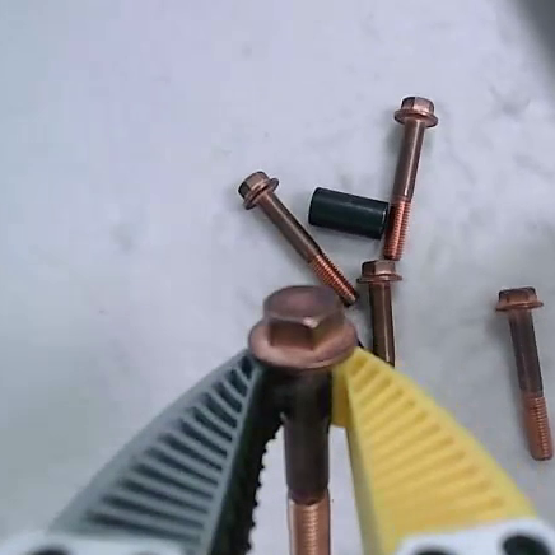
The distance between the lens and the copper bolt is 11.6 cm.
The breadth of the black sleeve is about 1.7 cm.
Relative to the camera, the black sleeve sits at a depth of 26.0 cm.
At its longest, the black sleeve measures roughly 3.6 cm.
